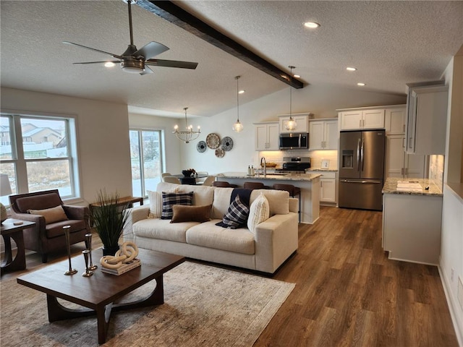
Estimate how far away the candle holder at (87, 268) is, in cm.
250.4
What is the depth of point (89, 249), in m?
2.604
